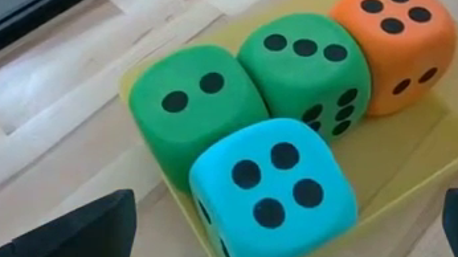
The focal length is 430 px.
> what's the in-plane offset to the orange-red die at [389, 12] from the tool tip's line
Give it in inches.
3.6 to the right, 1.1 up
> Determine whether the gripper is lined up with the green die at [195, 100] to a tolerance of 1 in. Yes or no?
No.
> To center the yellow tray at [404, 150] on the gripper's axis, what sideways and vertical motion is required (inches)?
4.4 to the right, 3.1 down
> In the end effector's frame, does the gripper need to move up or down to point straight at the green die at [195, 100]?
down
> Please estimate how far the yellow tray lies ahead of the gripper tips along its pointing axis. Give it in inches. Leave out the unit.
8.9
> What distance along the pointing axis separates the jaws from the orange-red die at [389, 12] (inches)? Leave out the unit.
9.2
